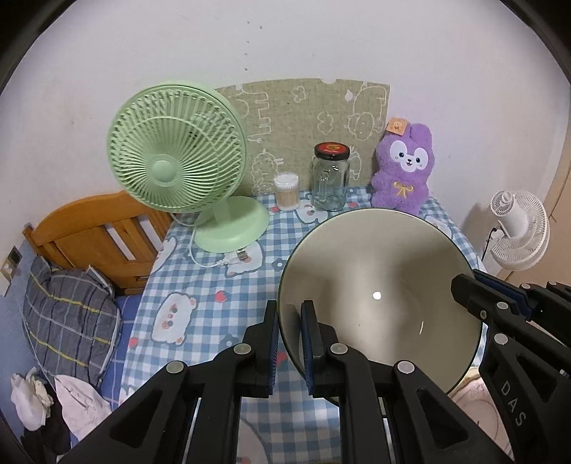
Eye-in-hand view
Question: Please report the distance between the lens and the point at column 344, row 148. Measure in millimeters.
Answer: Approximately 397 mm.

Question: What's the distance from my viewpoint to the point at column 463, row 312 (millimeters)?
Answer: Approximately 105 mm.

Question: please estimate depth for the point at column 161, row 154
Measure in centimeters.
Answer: Approximately 21.8 cm.

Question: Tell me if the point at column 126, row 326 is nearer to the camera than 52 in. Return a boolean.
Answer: True

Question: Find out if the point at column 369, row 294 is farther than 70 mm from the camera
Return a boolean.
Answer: True

